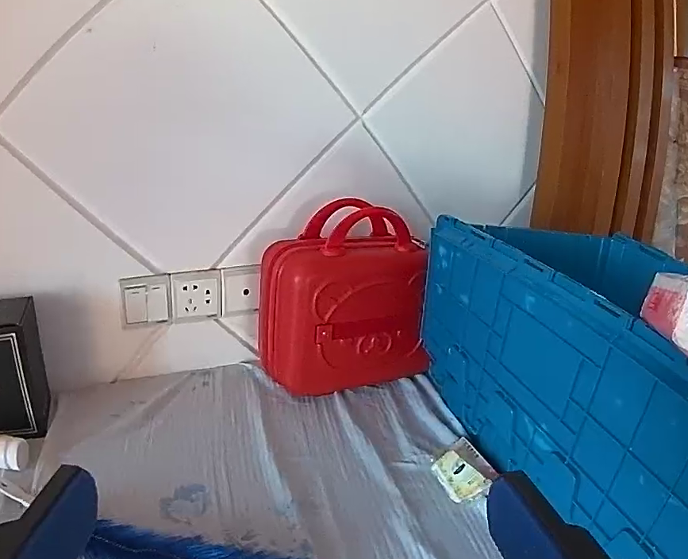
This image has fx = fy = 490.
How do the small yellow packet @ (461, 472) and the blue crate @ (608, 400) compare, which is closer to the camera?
the blue crate

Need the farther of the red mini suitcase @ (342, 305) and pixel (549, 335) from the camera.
the red mini suitcase @ (342, 305)

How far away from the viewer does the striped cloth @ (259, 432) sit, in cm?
66 centimeters

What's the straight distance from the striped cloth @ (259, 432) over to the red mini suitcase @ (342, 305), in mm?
219 millimeters

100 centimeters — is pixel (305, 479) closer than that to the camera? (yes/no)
yes

